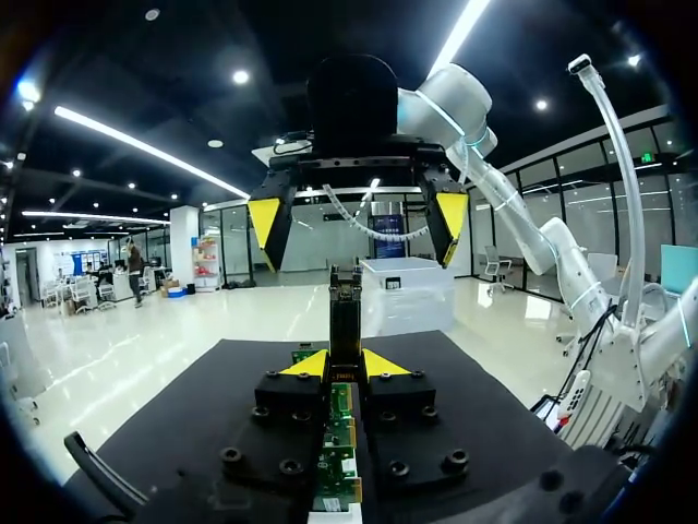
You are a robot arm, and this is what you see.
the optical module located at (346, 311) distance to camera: 0.1 m
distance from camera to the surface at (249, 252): 5.5 m
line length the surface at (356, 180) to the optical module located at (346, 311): 0.1 m
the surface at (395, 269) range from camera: 2.4 m
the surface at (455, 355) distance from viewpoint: 0.5 m
